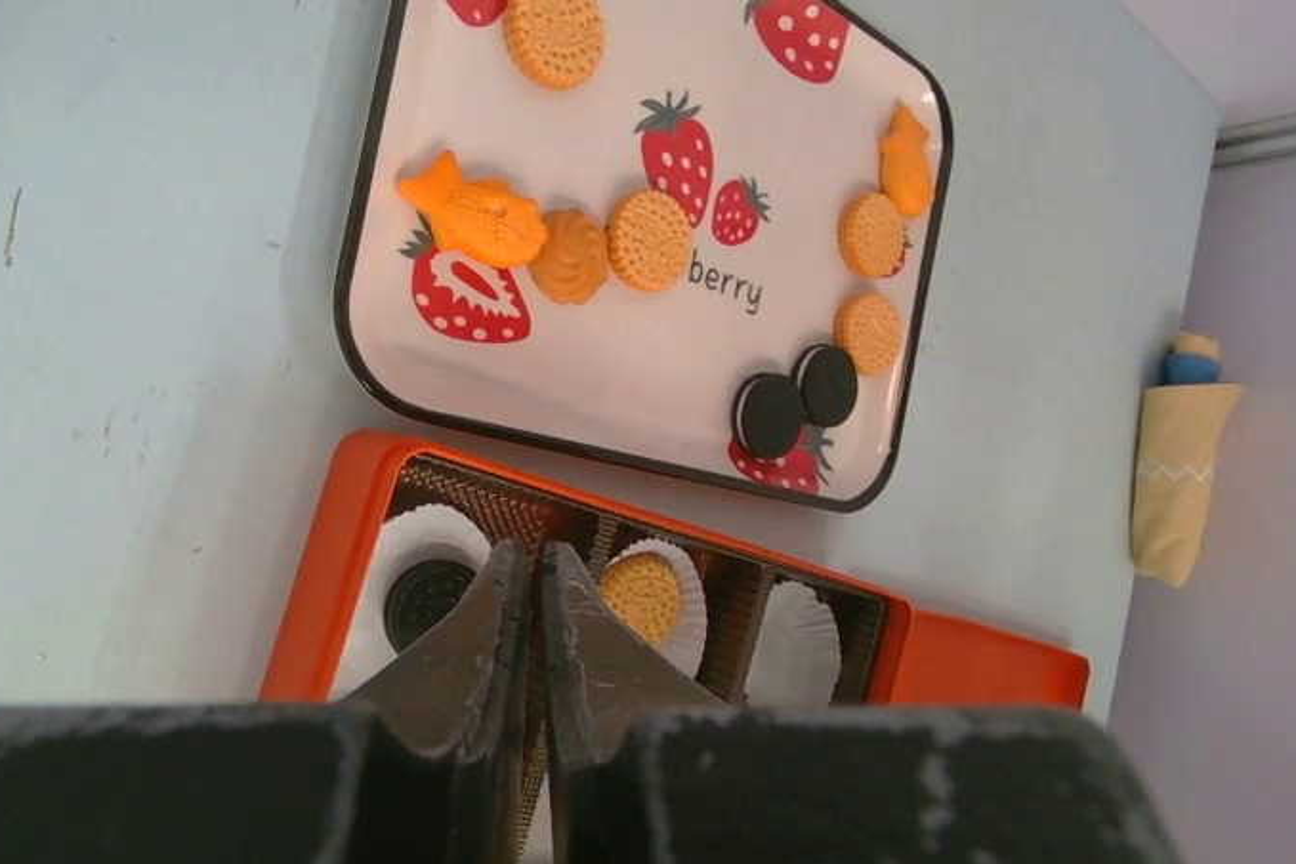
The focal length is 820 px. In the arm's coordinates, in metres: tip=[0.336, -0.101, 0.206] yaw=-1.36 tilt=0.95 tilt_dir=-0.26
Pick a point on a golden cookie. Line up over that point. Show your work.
Golden cookie: pixel (648, 233)
Spot straight below the gripper: (268, 477)
Error right in the image ≈ 0.171 m
Error up in the image ≈ 0.107 m
Image right, in the arm's axes = (cos(yaw), sin(yaw)) = (cos(-1.36), sin(-1.36)) = (0.209, -0.978)
Image up, in the arm's axes = (-sin(yaw), cos(yaw)) = (0.978, 0.209)
Move = error right × image right + error up × image up = 0.171 × (0.209, -0.978) + 0.107 × (0.978, 0.209) = (0.140, -0.145) m
New position = tip + move = (0.336, -0.101) + (0.140, -0.145) = (0.476, -0.246) m
Distance to move = √(0.140² + (-0.145)²) = 0.202 m
Lined up before the move (within 0.02 m)? 0.202 ≥ 0.02, so no
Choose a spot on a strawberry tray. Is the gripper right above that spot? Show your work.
Strawberry tray: pixel (743, 94)
Spot straight below the gripper: (268, 477)
Error right in the image ≈ 0.241 m
Error up in the image ≈ 0.186 m
Image right, in the arm's axes = (cos(yaw), sin(yaw)) = (cos(-1.36), sin(-1.36)) = (0.209, -0.978)
Image up, in the arm's axes = (-sin(yaw), cos(yaw)) = (0.978, 0.209)
Move = error right × image right + error up × image up = 0.241 × (0.209, -0.978) + 0.186 × (0.978, 0.209) = (0.232, -0.197) m
New position = tip + move = (0.336, -0.101) + (0.232, -0.197) = (0.568, -0.298) m
Distance to move = √(0.232² + (-0.197)²) = 0.304 m
Lined up (within 0.02 m)? 0.304 ≥ 0.02, so no
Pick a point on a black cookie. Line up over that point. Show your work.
Black cookie: pixel (766, 420)
Spot straight below the gripper: (268, 477)
Error right in the image ≈ 0.255 m
Error up in the image ≈ 0.018 m
Image right, in the arm's axes = (cos(yaw), sin(yaw)) = (cos(-1.36), sin(-1.36)) = (0.209, -0.978)
Image up, in the arm's axes = (-sin(yaw), cos(yaw)) = (0.978, 0.209)
Move = error right × image right + error up × image up = 0.255 × (0.209, -0.978) + 0.018 × (0.978, 0.209) = (0.071, -0.246) m
New position = tip + move = (0.336, -0.101) + (0.071, -0.246) = (0.407, -0.347) m
Distance to move = √(0.071² + (-0.246)²) = 0.256 m
Lined up before the move (within 0.02 m)? 0.256 ≥ 0.02, so no
